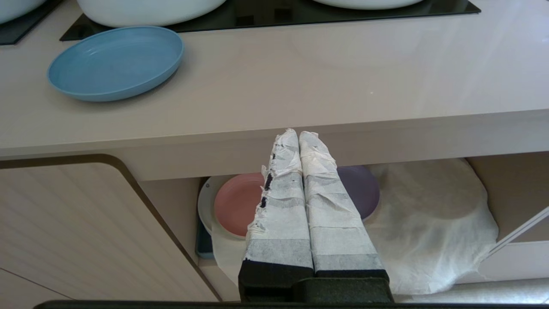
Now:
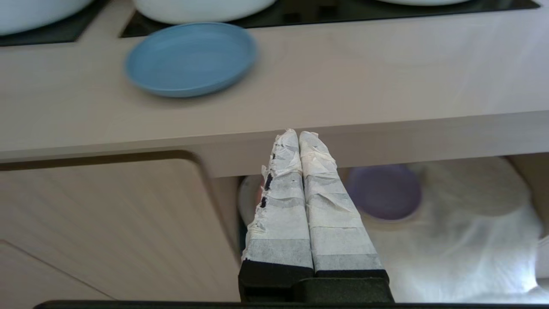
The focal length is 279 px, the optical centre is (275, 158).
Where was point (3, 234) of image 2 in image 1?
out of view
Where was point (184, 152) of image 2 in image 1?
[104, 155]
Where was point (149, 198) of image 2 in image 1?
[80, 202]
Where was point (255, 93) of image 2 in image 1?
[179, 97]
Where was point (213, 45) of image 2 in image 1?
[150, 49]
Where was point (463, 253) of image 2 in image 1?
[419, 256]
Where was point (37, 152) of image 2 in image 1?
out of view
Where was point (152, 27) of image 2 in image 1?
[97, 30]
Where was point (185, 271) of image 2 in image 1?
[139, 273]
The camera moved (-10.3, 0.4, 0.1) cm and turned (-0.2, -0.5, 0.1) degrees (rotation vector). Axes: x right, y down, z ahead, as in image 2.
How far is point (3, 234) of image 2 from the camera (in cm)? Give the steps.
Same point in image 1: out of view, so can't triangulate
Depth ≈ 47.8 cm
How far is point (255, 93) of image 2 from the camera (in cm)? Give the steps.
Same point in image 1: (179, 97)
Lens distortion: small
With the camera's turn undone = (179, 97) rotated by (0.2, 0.5, -0.1) degrees = (182, 96)
Shift in x = 182 − 255 = -73 px
Pixels from centre = 182 − 275 = -93 px
Depth = (focal length × move right − pixels from centre × move ahead) / shift = (279 × (-10.3) − (-93) × 0.1) / (-73) = (-2873.7 − (-9.3)) / (-73) = -2864.4 / (-73) = 39.2 cm
